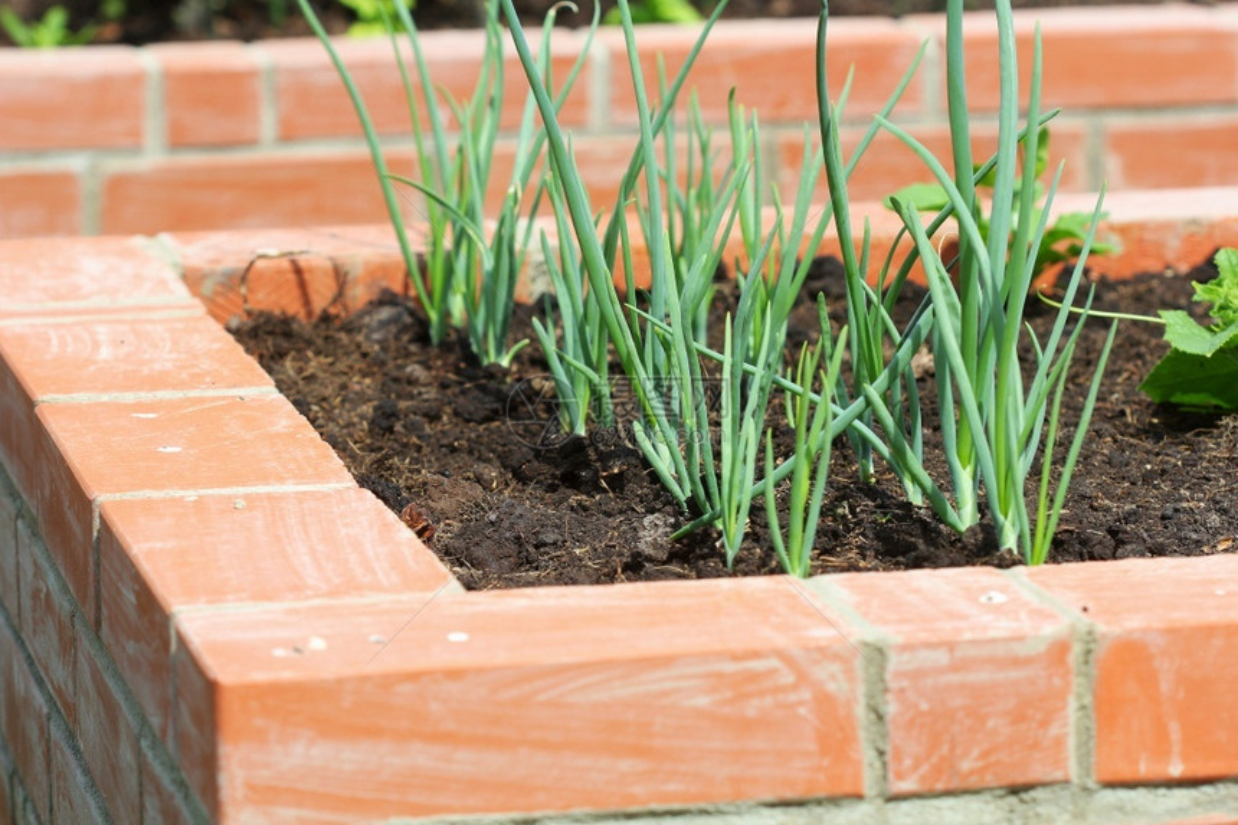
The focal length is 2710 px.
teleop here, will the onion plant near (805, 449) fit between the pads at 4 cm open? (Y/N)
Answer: Y
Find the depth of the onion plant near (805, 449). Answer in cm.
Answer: 106.4
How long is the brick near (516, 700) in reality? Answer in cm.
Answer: 24.8
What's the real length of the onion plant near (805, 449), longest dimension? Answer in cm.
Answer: 11.0
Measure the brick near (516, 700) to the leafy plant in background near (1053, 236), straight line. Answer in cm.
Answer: 69.2
